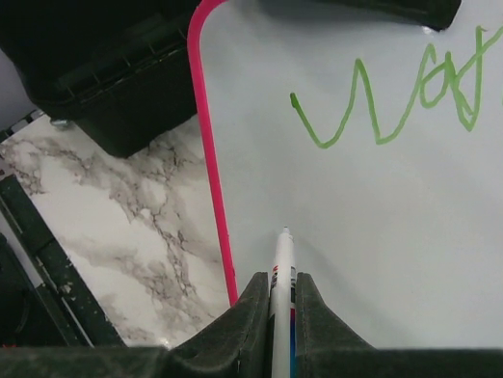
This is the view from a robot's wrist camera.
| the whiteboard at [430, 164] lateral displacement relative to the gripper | Right 7.0 centimeters |
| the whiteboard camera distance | 18.6 centimeters |
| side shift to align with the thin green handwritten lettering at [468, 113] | Right 8.5 centimeters |
